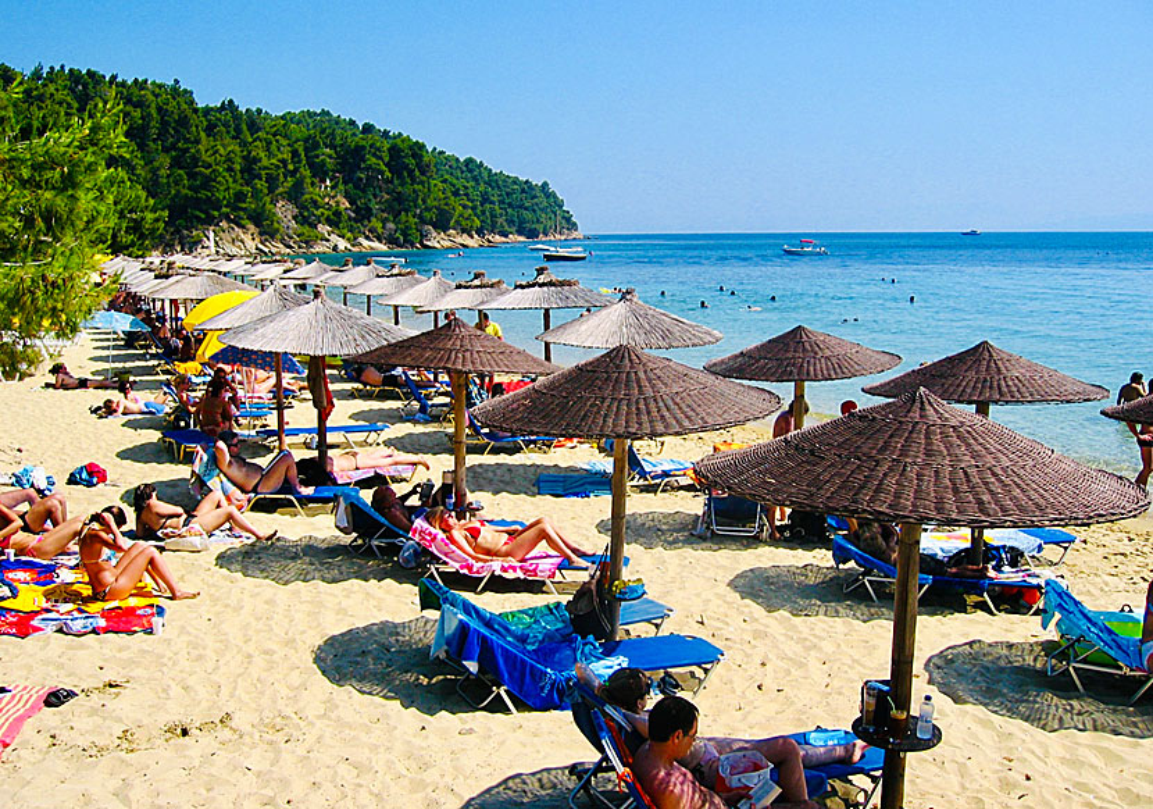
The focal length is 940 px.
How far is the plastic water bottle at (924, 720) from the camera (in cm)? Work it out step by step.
Opposite edges: (926, 694), (924, 740)
Physical size ≈ 18.4 cm
Size in the image = √((926 - 924)² + (740 - 694)²) = 46 px
Distance from the camera = focal length · physical size / size in the image = 940 · 18.4 / 46 = 376.0 cm
